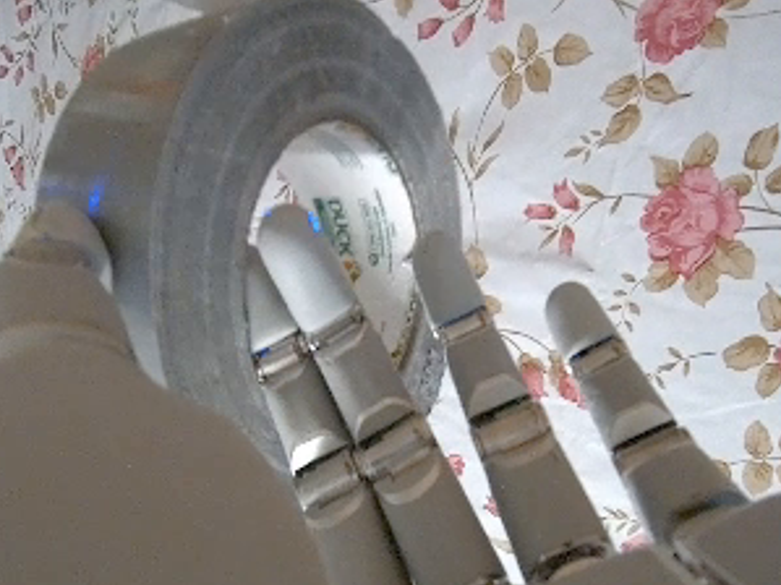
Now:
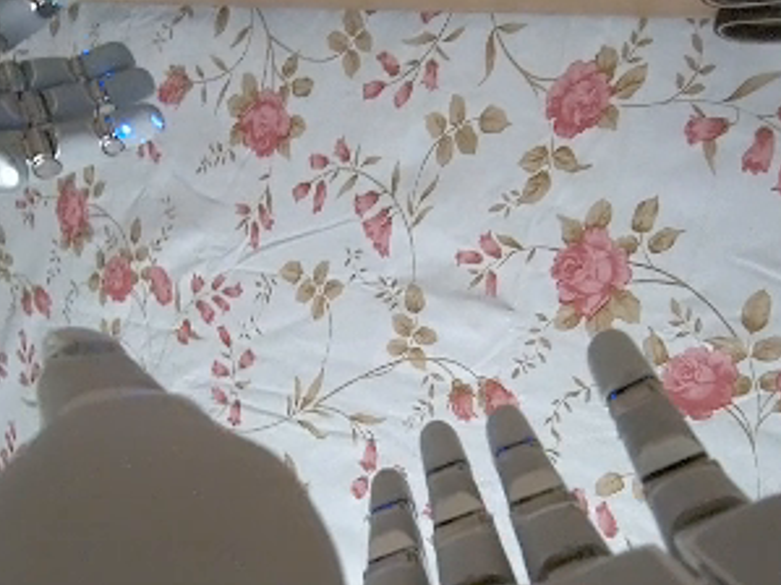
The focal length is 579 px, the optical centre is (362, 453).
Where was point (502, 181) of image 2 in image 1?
[581, 120]
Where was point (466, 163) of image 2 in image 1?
[537, 102]
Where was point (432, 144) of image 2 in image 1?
[497, 85]
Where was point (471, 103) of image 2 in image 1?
[544, 32]
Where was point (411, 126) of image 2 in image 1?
[472, 66]
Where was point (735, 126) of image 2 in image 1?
out of view
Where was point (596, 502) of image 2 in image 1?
hidden
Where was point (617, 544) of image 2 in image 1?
hidden
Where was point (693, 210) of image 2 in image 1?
out of view
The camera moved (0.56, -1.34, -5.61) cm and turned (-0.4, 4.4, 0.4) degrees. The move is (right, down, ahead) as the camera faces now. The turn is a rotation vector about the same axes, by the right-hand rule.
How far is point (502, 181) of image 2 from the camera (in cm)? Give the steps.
In image 1: (581, 120)
Lens distortion: small, but non-square pixels can throw off triangulation
Estimated depth ≈ 45.6 cm
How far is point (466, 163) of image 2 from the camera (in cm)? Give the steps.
In image 1: (537, 102)
Lens distortion: small, but non-square pixels can throw off triangulation
Estimated depth ≈ 46.7 cm
